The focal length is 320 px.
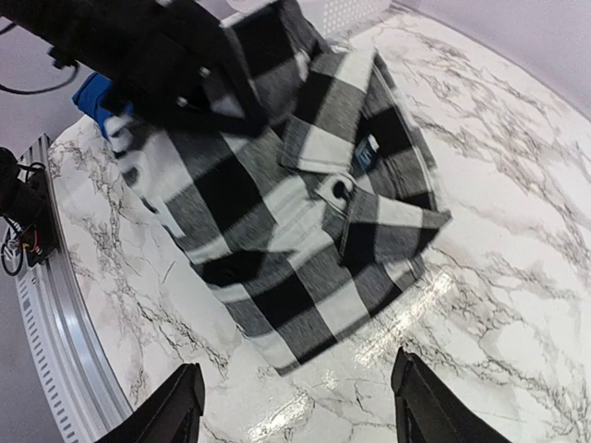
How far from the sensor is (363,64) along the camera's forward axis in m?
0.204

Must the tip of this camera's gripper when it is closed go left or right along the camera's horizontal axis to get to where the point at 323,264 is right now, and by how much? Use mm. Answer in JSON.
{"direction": "right", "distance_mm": 24}

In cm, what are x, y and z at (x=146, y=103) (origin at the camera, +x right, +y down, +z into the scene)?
(-7.6, -6.2, 15.3)

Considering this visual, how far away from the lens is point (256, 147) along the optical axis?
206 mm

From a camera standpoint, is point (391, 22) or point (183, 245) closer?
point (183, 245)

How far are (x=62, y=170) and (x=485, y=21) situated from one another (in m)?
0.774

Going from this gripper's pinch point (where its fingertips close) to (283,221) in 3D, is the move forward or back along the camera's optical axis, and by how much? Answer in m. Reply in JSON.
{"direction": "forward", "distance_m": 0.115}

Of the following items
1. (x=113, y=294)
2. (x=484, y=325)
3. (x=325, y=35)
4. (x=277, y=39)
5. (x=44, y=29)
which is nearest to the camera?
(x=44, y=29)

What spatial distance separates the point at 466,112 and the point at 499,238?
177mm

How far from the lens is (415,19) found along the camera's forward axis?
46.2 cm

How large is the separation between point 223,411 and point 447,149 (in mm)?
367

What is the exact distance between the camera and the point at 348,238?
227mm

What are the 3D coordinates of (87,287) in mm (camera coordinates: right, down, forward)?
(-252, 86, 340)

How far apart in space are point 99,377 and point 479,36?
0.762 meters

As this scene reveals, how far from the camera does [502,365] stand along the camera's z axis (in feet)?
0.741

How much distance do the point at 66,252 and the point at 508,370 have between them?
545mm

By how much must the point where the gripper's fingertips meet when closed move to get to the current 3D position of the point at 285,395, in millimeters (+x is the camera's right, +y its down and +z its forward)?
(-3, 105, 160)

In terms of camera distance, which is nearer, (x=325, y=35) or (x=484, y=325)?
(x=484, y=325)

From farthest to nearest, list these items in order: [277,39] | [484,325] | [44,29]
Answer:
[484,325], [277,39], [44,29]

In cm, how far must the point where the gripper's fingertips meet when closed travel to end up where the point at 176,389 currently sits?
3.7

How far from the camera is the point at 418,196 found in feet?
0.804

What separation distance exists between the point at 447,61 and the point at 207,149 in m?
0.411

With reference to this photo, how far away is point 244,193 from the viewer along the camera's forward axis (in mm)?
200

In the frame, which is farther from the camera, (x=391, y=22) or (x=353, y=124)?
(x=391, y=22)

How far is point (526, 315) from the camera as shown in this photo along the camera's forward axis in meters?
0.240

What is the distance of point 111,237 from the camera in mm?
365

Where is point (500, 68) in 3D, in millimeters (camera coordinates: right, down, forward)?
(332, -235, 382)
